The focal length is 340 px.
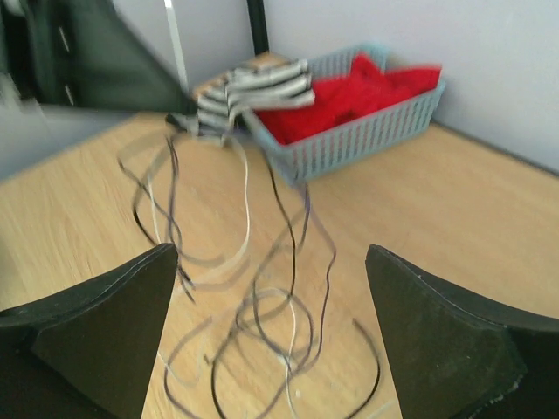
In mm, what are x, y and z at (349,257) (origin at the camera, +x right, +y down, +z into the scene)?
(86, 59, 434)

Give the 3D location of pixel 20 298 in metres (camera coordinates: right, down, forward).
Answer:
(-0.339, 0.114, 0.441)

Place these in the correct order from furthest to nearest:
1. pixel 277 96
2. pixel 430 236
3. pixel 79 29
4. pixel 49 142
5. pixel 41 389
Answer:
pixel 49 142 → pixel 277 96 → pixel 430 236 → pixel 79 29 → pixel 41 389

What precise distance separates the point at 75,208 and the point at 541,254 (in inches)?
25.98

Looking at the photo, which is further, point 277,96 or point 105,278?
point 277,96

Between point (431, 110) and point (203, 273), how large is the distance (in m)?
0.428

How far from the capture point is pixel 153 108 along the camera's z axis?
8.38 inches

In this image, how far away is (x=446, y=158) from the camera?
0.536 meters

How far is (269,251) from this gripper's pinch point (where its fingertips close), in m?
0.306

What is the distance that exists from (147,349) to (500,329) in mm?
105

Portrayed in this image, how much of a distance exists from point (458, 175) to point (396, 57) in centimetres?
25.4

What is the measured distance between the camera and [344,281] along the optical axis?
413mm

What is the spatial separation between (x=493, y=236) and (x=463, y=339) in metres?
0.425

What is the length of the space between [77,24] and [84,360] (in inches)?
7.29

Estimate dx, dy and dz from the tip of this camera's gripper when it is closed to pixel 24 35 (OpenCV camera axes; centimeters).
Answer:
(-13.2, -11.2, 3.3)

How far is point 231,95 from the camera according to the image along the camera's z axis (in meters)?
0.562

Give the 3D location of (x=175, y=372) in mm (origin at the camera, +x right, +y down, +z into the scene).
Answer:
(-112, 170, 361)

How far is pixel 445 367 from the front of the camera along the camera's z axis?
0.083 m

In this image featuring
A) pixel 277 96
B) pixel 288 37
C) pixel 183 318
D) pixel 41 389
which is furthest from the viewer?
pixel 288 37

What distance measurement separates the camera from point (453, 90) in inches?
22.55

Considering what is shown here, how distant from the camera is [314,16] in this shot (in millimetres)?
712

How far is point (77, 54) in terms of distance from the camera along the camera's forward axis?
0.190m

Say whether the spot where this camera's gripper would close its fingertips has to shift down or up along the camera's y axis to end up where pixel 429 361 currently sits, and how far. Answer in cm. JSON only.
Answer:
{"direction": "down", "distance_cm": 2.2}

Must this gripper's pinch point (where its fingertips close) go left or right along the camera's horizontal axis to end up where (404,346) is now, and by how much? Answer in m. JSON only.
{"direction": "right", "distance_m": 0.045}

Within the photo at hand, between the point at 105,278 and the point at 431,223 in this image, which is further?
the point at 431,223

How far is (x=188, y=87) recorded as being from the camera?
817 mm

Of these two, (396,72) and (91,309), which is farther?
(396,72)
